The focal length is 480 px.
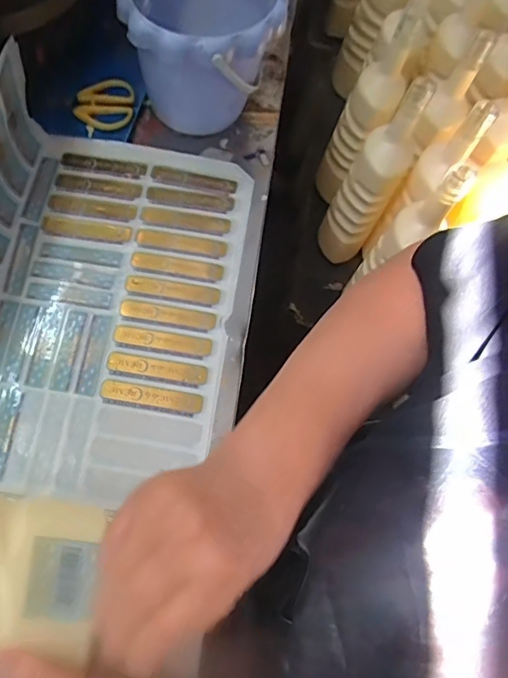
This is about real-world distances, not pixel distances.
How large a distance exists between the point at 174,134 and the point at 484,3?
22.98 inches

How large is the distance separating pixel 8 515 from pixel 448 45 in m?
0.906

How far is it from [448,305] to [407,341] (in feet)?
0.099

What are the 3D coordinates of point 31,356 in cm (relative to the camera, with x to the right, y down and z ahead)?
(-21.0, 1.9, 43.0)

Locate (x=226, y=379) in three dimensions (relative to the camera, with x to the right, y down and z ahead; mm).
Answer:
(-29, 44, 459)

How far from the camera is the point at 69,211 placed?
0.526 metres

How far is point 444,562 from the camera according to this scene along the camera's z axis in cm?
22.9

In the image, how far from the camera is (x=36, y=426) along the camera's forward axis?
0.401 meters

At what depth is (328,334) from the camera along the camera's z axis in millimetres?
346

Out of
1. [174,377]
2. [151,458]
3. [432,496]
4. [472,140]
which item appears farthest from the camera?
[472,140]

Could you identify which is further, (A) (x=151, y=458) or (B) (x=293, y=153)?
(B) (x=293, y=153)

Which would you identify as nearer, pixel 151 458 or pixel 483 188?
pixel 151 458

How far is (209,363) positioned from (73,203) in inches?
9.14

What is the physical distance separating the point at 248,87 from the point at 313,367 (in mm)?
350

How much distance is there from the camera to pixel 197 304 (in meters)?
0.491

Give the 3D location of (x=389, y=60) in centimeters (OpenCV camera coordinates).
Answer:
(16.4, -34.5, 78.3)

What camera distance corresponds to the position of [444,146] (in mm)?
774

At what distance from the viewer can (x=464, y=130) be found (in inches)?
27.71

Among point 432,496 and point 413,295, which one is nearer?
point 432,496

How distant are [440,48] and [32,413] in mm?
798

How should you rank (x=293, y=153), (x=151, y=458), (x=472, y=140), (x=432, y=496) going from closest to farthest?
1. (x=432, y=496)
2. (x=151, y=458)
3. (x=472, y=140)
4. (x=293, y=153)

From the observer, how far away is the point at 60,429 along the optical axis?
0.404 m

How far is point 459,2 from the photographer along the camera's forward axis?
961 mm
